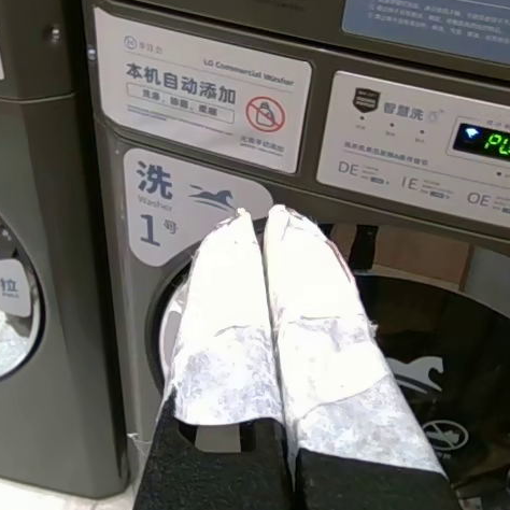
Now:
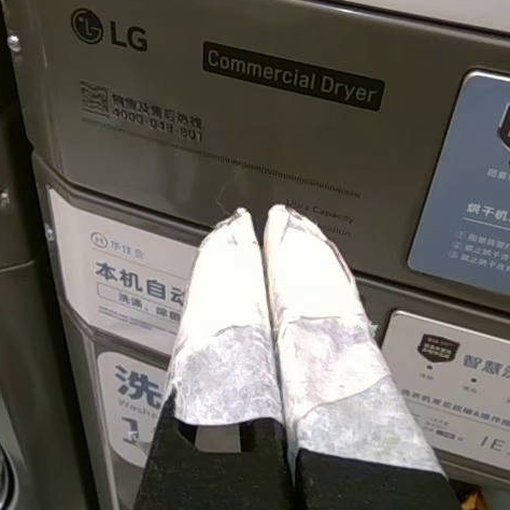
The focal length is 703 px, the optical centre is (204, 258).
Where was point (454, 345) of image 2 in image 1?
[376, 95]
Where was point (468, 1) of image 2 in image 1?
out of view
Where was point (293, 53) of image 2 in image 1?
out of view
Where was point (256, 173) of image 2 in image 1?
out of view
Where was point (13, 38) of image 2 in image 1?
out of view
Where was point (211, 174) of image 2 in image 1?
out of view
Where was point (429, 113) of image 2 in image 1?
out of view
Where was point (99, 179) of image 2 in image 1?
out of view
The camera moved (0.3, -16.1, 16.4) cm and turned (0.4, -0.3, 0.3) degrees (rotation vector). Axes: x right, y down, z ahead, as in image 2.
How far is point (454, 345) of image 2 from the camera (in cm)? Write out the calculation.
Match in image 1: (376, 95)
Lens distortion: small
With the camera's turn undone = (376, 95) rotated by (-0.4, 0.3, -0.3) degrees = (379, 99)
Disparity in y = 99 − 345 = -246 px
Pixels from centre = 99 − 258 = -159 px
Depth = (focal length × move down − pixels from centre × move ahead) / disparity = (703 × (-16.1) − (-159) × 16.4) / (-246) = (-11318.3 − (-2607.6)) / (-246) = -8710.7 / (-246) = 35.4 cm
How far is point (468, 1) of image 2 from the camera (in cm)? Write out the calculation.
Match in image 1: out of view, so can't triangulate
Estimated depth ≈ 24.0 cm
